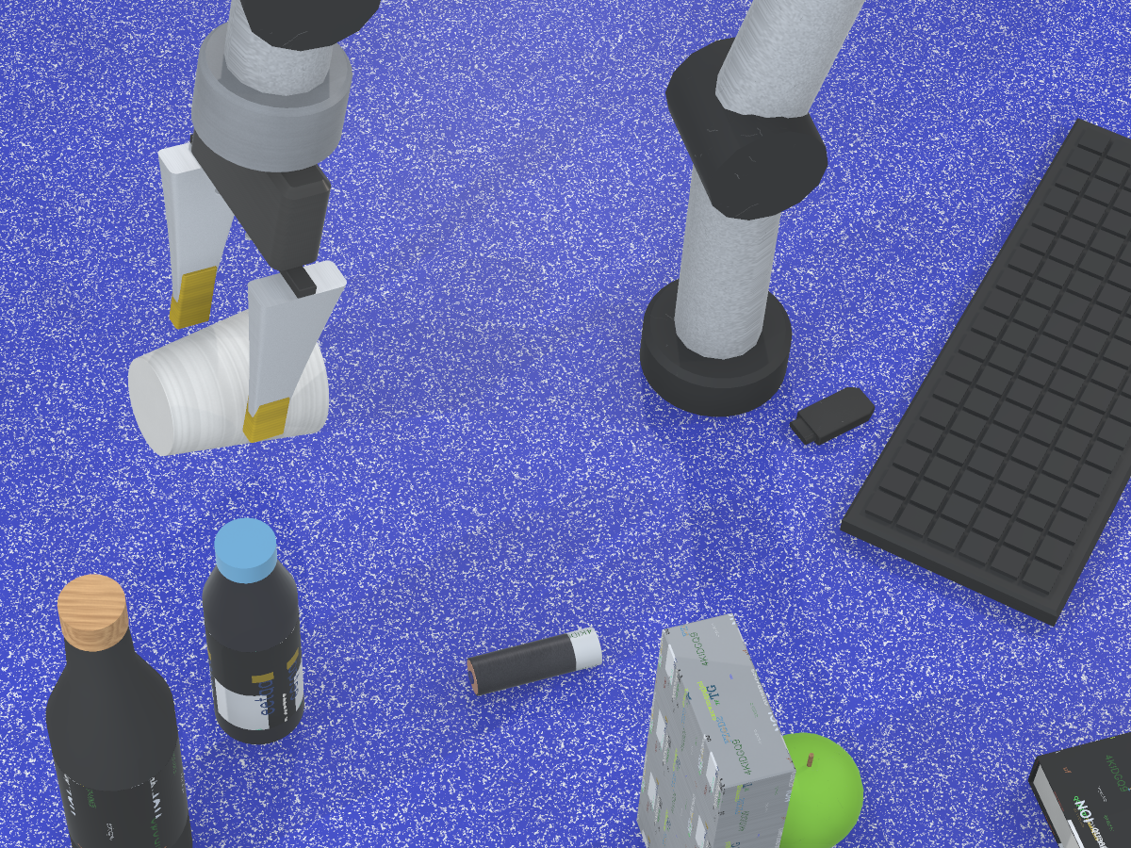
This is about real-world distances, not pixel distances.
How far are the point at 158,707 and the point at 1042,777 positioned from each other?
1.537 feet

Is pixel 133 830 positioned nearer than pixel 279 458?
Yes

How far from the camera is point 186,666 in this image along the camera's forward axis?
4.775ft

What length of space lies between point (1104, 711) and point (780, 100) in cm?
37.5

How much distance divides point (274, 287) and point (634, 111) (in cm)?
43.2

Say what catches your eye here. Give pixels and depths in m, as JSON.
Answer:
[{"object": "battery", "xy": [534, 660], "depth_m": 1.444}, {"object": "keyboard", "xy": [1024, 400], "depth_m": 1.569}]

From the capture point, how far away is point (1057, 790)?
4.605ft

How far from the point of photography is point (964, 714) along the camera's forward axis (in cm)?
145.9

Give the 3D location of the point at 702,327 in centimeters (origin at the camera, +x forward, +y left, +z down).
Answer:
(153.7, -7.8, -5.5)

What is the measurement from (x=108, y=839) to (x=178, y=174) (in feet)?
1.112

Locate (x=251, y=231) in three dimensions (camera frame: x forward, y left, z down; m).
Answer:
(1.354, 0.157, -0.096)

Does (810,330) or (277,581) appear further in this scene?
(810,330)

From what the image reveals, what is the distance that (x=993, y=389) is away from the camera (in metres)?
1.573

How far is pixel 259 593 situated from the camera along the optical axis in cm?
133.2

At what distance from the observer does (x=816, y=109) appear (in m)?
1.725

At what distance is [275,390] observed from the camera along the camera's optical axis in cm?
141.2

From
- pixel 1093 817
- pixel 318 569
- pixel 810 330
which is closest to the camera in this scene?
pixel 1093 817

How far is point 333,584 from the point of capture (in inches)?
58.71
